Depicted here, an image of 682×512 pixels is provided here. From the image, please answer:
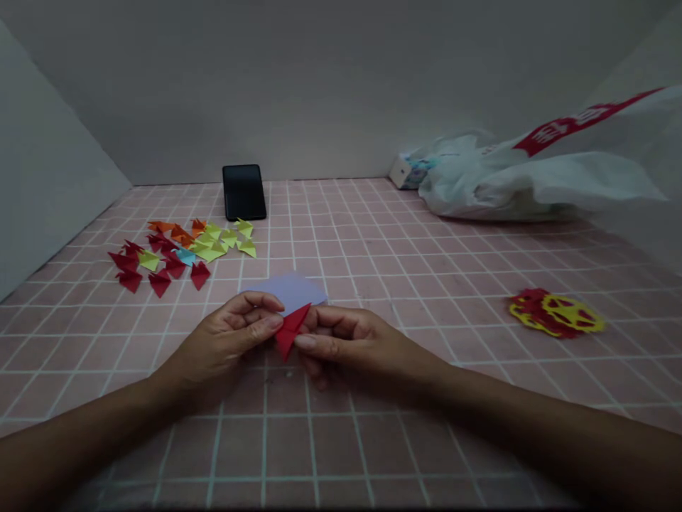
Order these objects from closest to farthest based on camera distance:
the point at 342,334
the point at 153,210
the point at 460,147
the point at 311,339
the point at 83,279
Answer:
the point at 311,339 → the point at 342,334 → the point at 83,279 → the point at 153,210 → the point at 460,147

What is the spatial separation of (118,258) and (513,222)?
684mm

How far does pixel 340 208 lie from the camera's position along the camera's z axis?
1.521 feet

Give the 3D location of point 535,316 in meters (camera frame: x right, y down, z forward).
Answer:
(0.223, 0.097, 0.331)

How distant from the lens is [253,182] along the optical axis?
1.376ft

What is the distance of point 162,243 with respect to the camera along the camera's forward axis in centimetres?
29.5

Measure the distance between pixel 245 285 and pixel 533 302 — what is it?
0.370 metres

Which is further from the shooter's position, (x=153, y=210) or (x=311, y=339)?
(x=153, y=210)

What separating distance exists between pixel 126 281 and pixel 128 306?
54mm

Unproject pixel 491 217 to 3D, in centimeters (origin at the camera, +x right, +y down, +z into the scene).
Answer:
(24.2, -8.6, 45.6)

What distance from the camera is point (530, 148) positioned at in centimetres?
45.4

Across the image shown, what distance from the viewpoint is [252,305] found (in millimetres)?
196

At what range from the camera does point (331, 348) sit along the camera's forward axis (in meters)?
0.167

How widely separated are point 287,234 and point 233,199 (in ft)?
0.476

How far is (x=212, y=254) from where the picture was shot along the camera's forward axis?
1.028 feet

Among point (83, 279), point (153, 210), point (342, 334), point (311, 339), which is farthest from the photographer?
point (153, 210)

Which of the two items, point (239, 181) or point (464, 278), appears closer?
point (464, 278)

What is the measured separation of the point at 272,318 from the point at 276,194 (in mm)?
394

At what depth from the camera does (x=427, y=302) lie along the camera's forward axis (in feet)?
1.058

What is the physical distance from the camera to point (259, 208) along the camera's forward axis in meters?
0.404

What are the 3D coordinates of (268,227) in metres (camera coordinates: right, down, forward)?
(-0.132, -0.069, 0.389)

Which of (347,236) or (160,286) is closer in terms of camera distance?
(160,286)

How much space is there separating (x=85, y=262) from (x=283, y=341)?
36.7 centimetres
